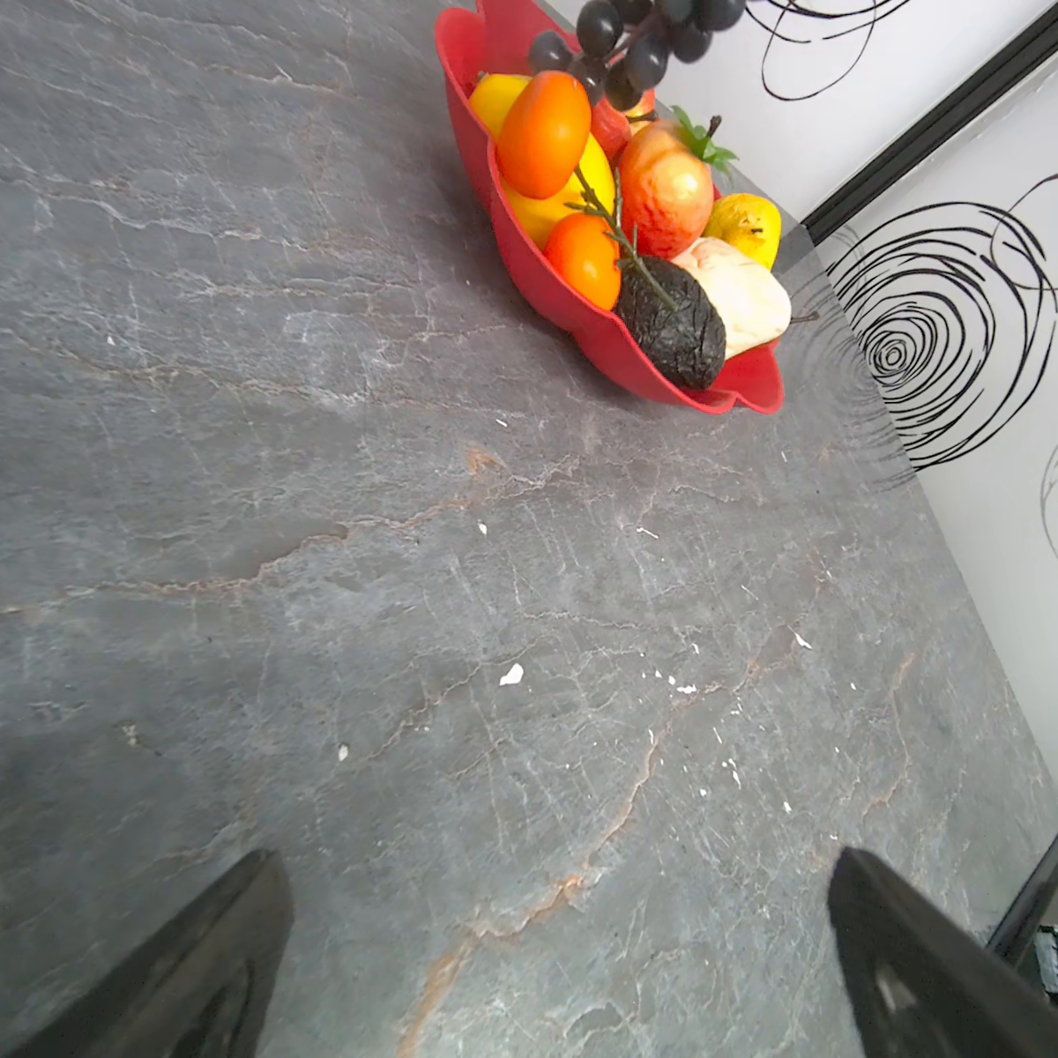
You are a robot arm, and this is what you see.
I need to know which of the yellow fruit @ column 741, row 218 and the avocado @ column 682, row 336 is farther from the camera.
The yellow fruit, by depth.
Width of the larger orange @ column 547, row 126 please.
Approximately 3.3 centimetres.
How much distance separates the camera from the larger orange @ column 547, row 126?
Depth: 23.2 centimetres.
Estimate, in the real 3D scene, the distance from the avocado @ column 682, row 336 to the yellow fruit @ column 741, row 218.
Just about 11.2 centimetres.
